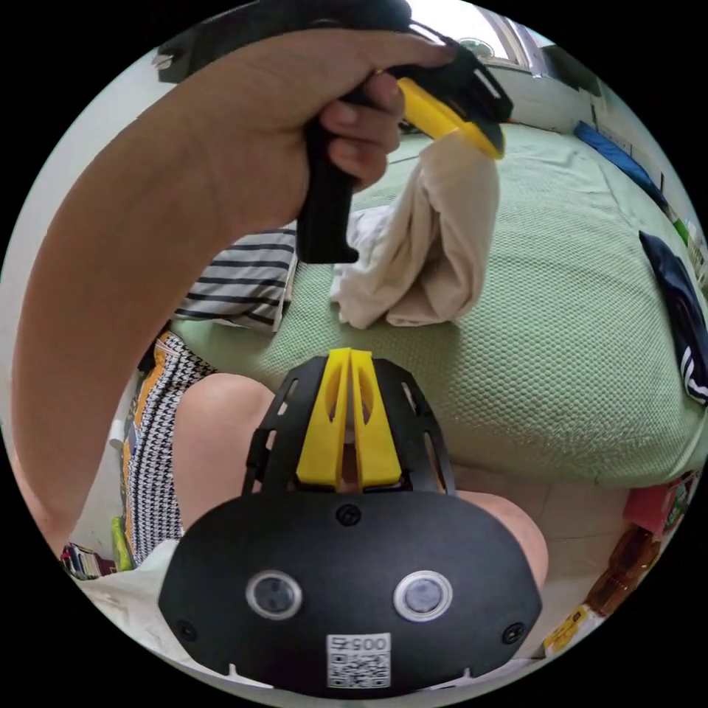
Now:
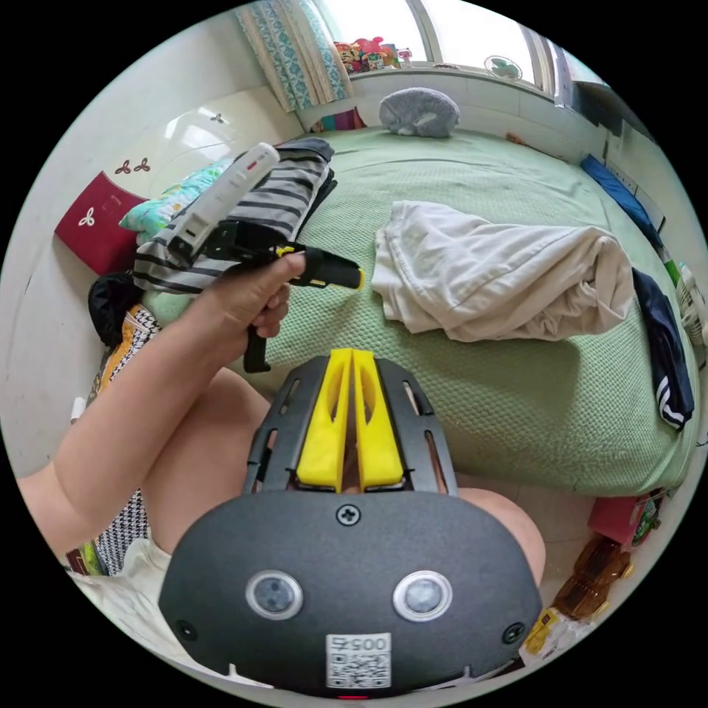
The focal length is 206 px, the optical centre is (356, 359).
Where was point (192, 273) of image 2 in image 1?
[210, 301]
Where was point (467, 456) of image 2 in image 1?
[472, 452]
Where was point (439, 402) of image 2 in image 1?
[437, 398]
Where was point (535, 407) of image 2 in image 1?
[540, 397]
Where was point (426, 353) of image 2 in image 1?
[422, 352]
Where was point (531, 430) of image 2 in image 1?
[537, 422]
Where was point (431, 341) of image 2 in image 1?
[426, 340]
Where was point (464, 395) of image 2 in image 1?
[462, 390]
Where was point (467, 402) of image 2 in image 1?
[465, 397]
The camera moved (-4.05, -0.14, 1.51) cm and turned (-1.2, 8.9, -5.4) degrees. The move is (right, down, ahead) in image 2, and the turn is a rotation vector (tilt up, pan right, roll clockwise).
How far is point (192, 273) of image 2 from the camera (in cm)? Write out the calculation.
Match in image 1: (210, 301)
Lens distortion: too large to triangulate
Depth ~ 26.6 cm
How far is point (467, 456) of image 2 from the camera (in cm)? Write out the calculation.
Match in image 1: (472, 452)
Lens distortion: too large to triangulate
Depth ~ 21.3 cm
